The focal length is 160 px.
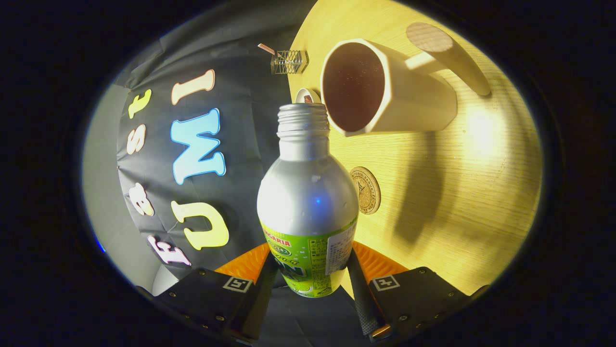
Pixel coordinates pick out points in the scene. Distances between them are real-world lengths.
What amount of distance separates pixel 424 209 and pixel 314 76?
41.2cm

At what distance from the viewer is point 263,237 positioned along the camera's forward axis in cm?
67.5

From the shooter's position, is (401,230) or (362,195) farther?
(362,195)

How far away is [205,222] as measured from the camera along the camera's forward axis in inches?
23.14

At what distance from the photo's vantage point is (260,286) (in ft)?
0.23

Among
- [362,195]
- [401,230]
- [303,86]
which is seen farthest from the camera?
[303,86]

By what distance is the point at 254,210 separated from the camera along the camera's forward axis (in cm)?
64.9

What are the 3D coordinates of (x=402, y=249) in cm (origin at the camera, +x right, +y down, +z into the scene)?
(13.6, 12.3, 19.1)

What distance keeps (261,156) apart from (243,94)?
34.8cm

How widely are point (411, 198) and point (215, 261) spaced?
920 millimetres

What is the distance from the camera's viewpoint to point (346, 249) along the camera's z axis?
0.10 metres

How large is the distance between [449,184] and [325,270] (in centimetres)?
14.5

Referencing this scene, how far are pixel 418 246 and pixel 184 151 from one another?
2.768ft

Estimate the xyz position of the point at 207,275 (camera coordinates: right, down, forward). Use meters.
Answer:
(-0.065, 0.068, 0.062)

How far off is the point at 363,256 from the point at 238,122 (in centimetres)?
68.6

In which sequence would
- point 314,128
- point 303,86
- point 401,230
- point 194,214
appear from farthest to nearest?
point 194,214 → point 303,86 → point 401,230 → point 314,128

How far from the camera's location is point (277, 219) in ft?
0.26

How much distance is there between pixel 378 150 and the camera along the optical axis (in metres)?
0.20

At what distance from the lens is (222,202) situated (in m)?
0.60

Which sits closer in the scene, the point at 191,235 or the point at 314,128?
the point at 314,128

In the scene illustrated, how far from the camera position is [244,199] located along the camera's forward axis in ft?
2.07

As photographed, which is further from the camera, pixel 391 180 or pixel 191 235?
pixel 191 235

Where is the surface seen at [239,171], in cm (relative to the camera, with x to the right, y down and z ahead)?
(-30.8, -3.9, 61.0)
